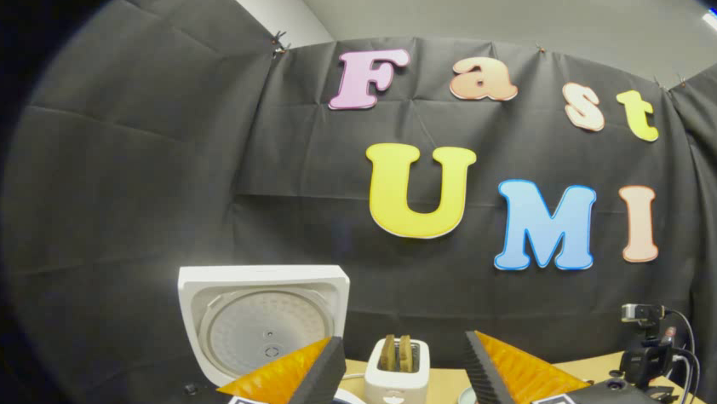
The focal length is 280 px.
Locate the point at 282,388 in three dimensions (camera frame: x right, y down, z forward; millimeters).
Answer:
(-36, 84, 84)

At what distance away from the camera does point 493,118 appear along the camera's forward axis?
0.821 metres

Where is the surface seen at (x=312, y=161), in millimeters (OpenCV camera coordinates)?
(-171, -167, 971)

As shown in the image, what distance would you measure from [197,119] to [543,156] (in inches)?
47.07

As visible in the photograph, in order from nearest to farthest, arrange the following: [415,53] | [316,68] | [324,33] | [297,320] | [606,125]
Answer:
[297,320]
[606,125]
[415,53]
[316,68]
[324,33]

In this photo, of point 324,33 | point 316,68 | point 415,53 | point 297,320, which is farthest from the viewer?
point 324,33

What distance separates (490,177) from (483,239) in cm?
22.7

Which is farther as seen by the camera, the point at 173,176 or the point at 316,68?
the point at 316,68

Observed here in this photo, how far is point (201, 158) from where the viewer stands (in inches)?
33.05

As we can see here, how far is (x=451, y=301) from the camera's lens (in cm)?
76.7

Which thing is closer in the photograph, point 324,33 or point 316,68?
point 316,68

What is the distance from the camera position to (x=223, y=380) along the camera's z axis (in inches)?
12.07

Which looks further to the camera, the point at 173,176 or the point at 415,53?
the point at 415,53

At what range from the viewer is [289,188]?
968mm

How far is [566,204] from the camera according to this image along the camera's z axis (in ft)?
2.263

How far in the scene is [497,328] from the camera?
0.705 meters

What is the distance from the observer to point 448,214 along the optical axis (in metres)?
0.812

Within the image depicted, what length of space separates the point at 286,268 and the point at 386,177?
56.8cm

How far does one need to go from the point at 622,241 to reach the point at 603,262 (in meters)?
0.118

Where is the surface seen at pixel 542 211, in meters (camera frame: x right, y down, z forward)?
(0.574, 0.025, 0.717)

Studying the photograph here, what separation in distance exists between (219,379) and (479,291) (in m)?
0.757

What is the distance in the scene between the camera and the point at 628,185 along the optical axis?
1.974 feet

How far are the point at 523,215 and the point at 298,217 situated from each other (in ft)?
2.466
